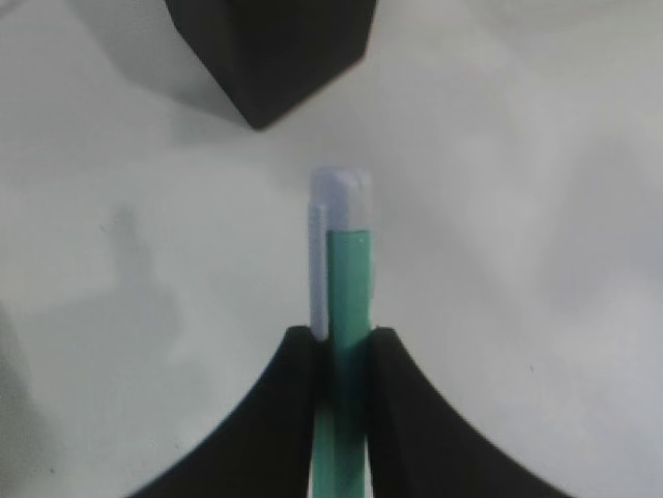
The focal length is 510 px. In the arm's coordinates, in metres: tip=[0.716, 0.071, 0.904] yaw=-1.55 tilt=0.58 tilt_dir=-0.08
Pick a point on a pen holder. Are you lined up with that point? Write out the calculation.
Pen holder: at (270, 52)
Where the gripper would land: (342, 366)
Gap right in the image ≈ -0.023 m
Gap up in the image ≈ 0.114 m
Image right, in the arm's axes = (cos(yaw), sin(yaw)) = (cos(-1.55), sin(-1.55)) = (0.021, -1.000)
Image up, in the arm's axes = (-sin(yaw), cos(yaw)) = (1.000, 0.021)
Move = gap right × image right + gap up × image up = -0.023 × (0.021, -1.000) + 0.114 × (1.000, 0.021) = (0.114, 0.025) m
New position = tip + move = (0.716, 0.071) + (0.114, 0.025) = (0.830, 0.096) m
Distance to move = √(0.114² + 0.025²) = 0.117 m
Lined up (within 0.02 m)? 0.117 ≥ 0.02, so no
